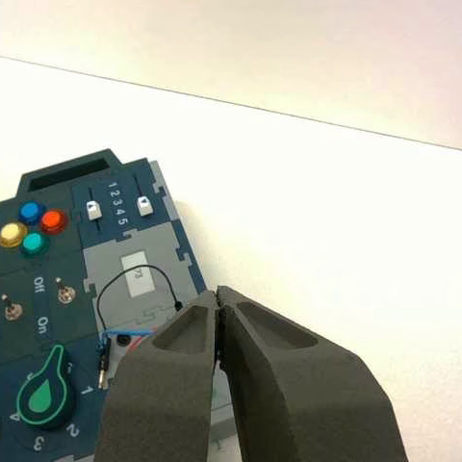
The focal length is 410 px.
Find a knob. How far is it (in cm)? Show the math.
Location: (46, 399)
Edge pixels: (19, 392), (69, 383)
Apparent size = √((69 - 19)² + (392 - 383)²) = 51 px
Actual size ≈ 4.2 cm
Depth = focal length × actual size / apparent size = 410 × 4.2 / 51 = 33.8 cm
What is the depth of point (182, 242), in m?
0.433
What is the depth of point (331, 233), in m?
0.509
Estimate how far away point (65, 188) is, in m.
0.498
